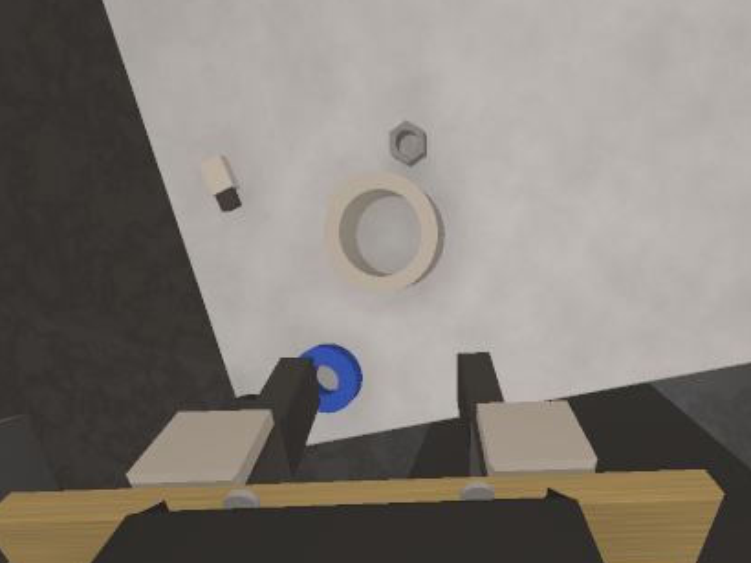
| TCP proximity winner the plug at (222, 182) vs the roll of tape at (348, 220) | the roll of tape |
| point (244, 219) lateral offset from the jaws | left: 6.9 in |
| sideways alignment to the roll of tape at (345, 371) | left: 2.8 in |
